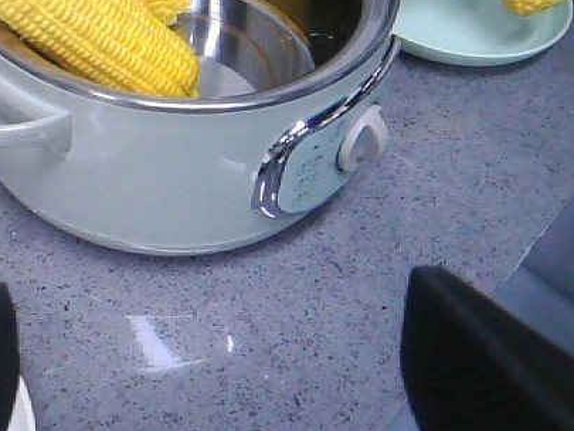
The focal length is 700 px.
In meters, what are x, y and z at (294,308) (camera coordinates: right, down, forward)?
(0.003, 0.052, 0.406)

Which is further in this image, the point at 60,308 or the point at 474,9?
the point at 474,9

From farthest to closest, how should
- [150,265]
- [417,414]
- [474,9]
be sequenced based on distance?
[474,9]
[150,265]
[417,414]

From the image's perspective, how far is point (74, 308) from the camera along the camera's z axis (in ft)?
1.245

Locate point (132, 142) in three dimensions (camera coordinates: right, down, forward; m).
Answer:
(-0.069, -0.032, 0.310)

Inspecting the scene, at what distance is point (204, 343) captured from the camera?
0.383 metres

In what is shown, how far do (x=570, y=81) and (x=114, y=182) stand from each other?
39.5cm

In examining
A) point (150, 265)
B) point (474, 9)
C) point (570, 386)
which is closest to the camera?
point (570, 386)

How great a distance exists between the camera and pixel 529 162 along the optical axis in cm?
50.9

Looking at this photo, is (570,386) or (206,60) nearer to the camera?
(570,386)

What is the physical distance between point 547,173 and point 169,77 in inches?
11.02

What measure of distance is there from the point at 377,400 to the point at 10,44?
0.256 m

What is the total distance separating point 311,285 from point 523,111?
0.767ft

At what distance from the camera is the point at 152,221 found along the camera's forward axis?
352 mm

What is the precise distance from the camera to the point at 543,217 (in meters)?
0.481

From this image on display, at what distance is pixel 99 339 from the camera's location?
1.223ft

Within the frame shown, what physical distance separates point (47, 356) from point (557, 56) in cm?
45.5

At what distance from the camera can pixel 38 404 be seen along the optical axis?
347 millimetres

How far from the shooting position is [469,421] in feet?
0.333

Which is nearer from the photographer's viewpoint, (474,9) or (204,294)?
(204,294)

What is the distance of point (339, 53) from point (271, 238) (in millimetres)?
132

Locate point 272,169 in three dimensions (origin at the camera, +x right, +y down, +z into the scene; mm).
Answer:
(-7, -22, 336)

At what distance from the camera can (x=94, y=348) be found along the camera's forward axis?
0.369 m
